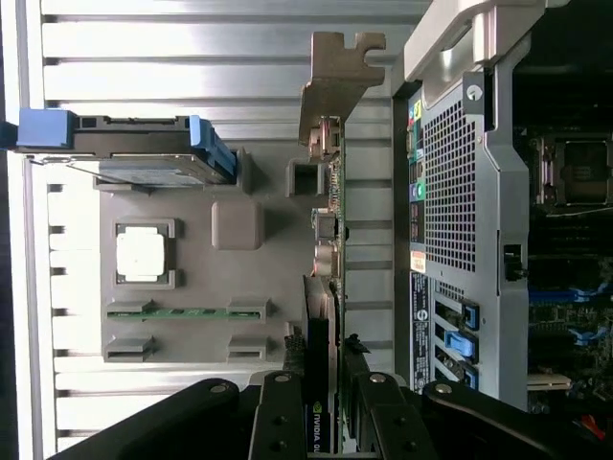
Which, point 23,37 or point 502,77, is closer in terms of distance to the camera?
point 502,77

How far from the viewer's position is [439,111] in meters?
0.28

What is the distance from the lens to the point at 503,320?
204 millimetres

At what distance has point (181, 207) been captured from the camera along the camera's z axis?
35.8 centimetres

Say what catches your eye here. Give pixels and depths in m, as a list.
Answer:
- gpu (326,287): 0.151 m

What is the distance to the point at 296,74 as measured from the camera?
36.5cm

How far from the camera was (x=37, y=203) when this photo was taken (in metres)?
0.36

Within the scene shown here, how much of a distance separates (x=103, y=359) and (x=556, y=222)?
440 mm

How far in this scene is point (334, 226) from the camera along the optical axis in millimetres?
148

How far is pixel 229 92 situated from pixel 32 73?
19.0 cm

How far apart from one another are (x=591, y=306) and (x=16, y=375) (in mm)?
564

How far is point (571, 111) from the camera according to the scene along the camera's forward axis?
0.35 meters

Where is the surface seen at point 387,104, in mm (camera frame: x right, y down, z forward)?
(80, -127, 368)

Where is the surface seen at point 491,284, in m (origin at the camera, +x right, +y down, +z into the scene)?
(0.105, 0.028, 0.211)

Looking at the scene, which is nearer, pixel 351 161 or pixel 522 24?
pixel 522 24

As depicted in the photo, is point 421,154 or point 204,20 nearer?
point 421,154

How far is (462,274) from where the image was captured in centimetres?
24.9

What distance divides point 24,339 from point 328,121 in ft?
1.27
